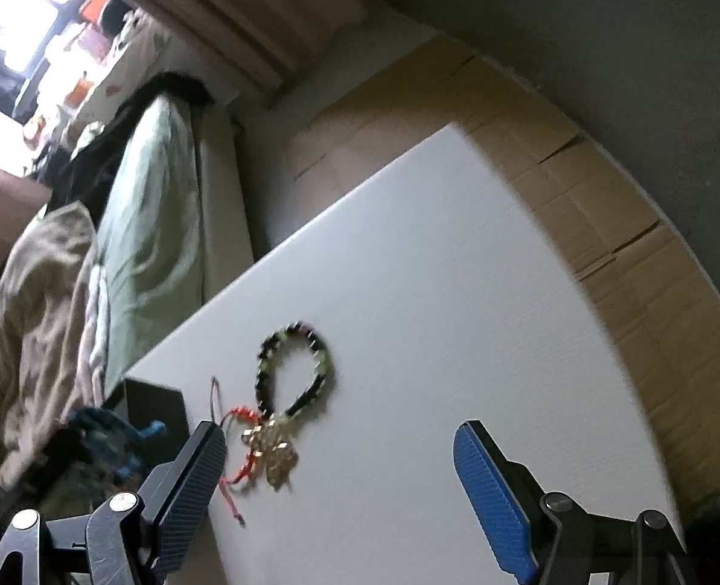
Q: What depth does the camera see the gold flower charm at?
A: 22.1 centimeters
Q: Is it the table @ x=451, y=308 or the point at x=216, y=181 that's closer to the camera?
A: The table @ x=451, y=308
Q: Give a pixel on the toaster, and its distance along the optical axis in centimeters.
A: Not in frame
